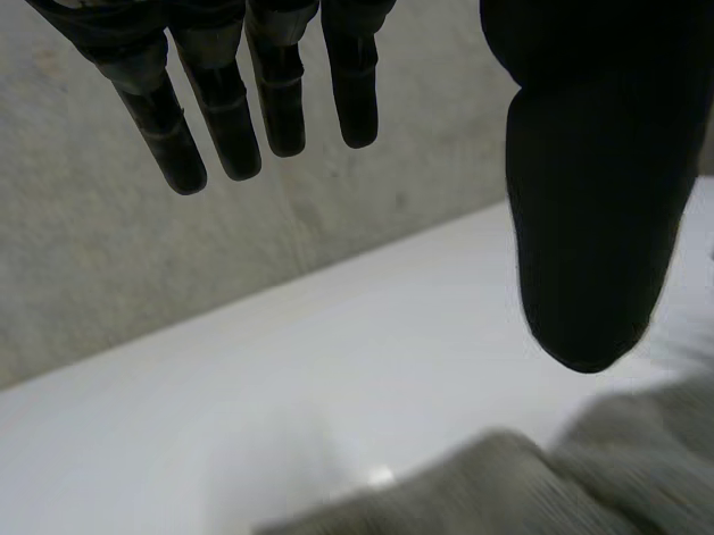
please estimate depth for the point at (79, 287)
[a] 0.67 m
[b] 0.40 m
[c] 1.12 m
[a]
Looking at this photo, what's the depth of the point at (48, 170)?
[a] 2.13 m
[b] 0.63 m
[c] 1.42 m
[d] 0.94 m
[b]
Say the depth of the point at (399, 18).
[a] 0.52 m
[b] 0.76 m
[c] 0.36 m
[b]
